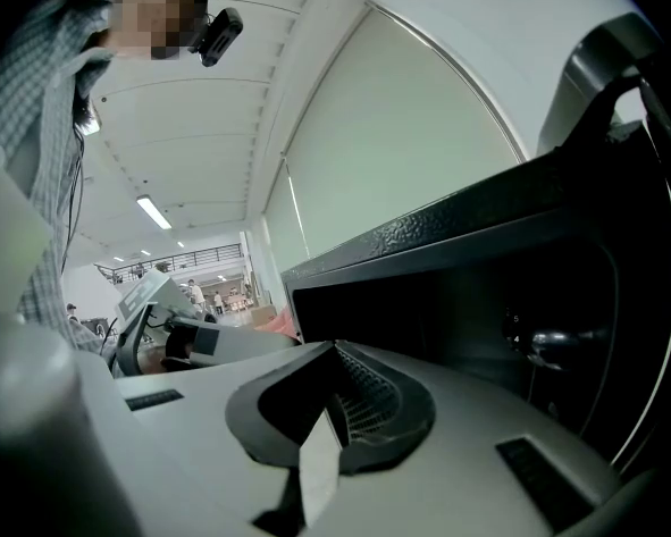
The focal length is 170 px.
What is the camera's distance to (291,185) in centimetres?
171.9

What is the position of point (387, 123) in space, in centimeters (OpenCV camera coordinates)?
(25.4, -69.2, 64.7)

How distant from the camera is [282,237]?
230.9 cm

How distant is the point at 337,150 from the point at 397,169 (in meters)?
0.522

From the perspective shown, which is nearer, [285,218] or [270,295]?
[285,218]

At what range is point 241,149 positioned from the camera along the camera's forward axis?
173.8 centimetres

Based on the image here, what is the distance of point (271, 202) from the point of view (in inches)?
94.76

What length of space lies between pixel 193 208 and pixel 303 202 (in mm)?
2397

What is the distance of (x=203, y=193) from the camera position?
222.9 centimetres

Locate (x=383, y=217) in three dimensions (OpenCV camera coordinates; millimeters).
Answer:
(249, -265, 853)

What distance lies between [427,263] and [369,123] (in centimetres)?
101.5

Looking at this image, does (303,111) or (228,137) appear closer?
(303,111)

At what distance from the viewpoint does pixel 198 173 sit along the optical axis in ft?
5.806

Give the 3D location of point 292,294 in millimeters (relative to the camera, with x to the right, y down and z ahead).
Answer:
(-67, 41, 261)

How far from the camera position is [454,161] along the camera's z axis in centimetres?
48.7

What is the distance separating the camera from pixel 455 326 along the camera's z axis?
0.322 m

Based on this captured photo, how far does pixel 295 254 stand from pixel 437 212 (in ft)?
6.592

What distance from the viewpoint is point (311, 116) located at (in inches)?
44.81

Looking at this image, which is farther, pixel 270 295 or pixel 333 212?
pixel 270 295

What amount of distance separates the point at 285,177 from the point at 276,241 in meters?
1.061

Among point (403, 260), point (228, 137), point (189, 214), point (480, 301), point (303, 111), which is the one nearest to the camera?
point (403, 260)

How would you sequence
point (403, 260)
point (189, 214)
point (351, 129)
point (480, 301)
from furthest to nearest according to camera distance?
point (189, 214), point (351, 129), point (480, 301), point (403, 260)

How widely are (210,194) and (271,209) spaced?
1150mm
